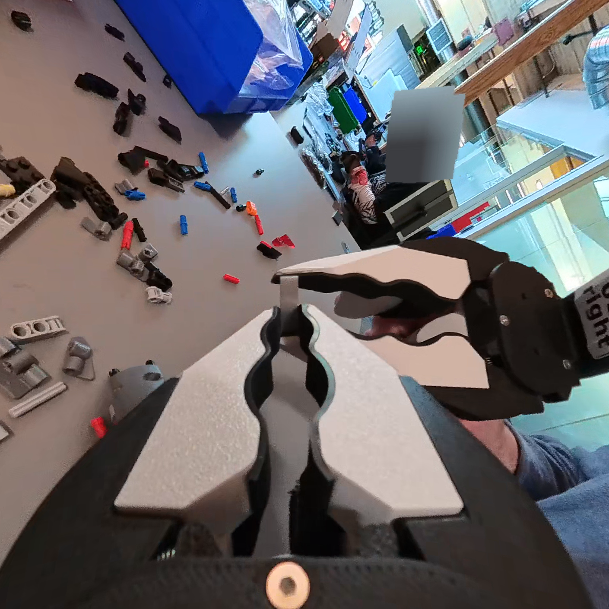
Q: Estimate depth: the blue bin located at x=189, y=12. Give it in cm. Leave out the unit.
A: 35.0
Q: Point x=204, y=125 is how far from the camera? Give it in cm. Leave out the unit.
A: 40.1
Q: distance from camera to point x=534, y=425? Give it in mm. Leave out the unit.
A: 2948
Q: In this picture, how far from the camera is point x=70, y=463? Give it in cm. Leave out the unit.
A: 14.1
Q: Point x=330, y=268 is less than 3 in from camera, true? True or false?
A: False.
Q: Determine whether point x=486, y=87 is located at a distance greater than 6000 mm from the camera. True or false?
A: False.
